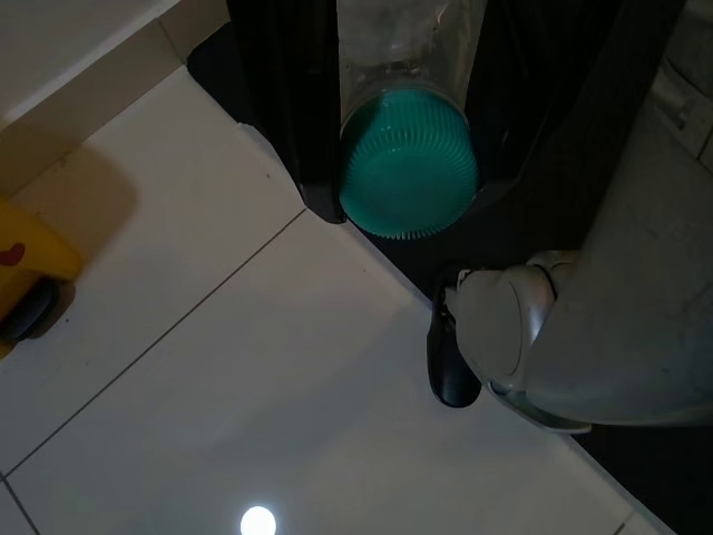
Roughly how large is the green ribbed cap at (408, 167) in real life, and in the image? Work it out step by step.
Real size ≈ 2.8 cm
Edges: (406, 239), (412, 89)
Apparent size = √((412 − 406)² + (239 − 89)²) = 150 px
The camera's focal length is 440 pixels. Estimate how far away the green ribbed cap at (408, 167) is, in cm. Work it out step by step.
Distance from the camera = focal length × real size / apparent size = 440 × 2.8 / 150 = 8.2 cm
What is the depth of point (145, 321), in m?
0.575
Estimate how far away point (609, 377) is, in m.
0.180
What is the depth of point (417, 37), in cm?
8.6
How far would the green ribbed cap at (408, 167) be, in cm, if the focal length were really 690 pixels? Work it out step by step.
Distance from the camera = focal length × real size / apparent size = 690 × 2.8 / 150 = 12.9 cm
